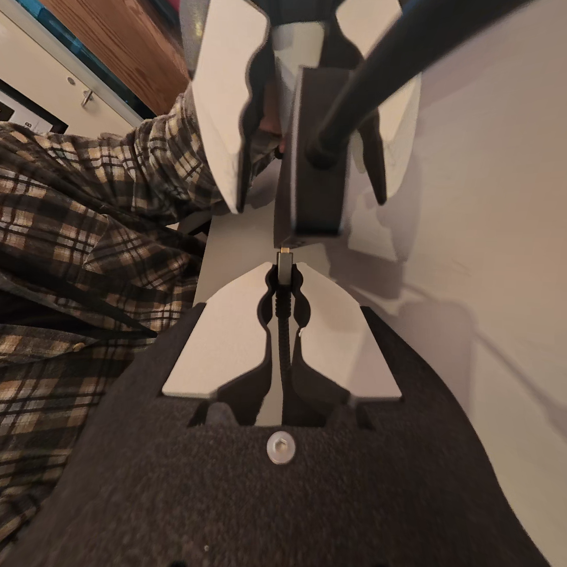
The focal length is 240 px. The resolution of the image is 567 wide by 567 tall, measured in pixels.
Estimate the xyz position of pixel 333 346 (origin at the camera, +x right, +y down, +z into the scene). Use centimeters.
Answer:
(1.6, 2.1, 7.7)

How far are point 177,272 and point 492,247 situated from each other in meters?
0.391

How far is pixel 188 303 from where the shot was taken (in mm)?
377

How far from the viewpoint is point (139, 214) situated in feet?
1.211

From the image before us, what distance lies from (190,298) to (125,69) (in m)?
0.630

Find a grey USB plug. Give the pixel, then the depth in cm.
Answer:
(284, 260), 11.6 cm

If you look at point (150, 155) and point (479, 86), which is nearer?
point (479, 86)

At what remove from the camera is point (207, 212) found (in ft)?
1.592

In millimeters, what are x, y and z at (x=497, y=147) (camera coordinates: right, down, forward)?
(181, -115, 201)

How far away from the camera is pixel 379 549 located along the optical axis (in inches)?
1.48

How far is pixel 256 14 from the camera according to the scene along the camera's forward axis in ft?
0.326

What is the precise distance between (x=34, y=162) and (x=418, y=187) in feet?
1.430

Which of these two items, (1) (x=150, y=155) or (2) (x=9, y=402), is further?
(1) (x=150, y=155)

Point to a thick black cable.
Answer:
(399,61)

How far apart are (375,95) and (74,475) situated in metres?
0.093

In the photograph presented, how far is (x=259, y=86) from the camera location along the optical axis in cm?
11.0

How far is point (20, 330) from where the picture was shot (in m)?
0.237

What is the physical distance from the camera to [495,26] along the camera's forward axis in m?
0.247

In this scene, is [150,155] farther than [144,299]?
No
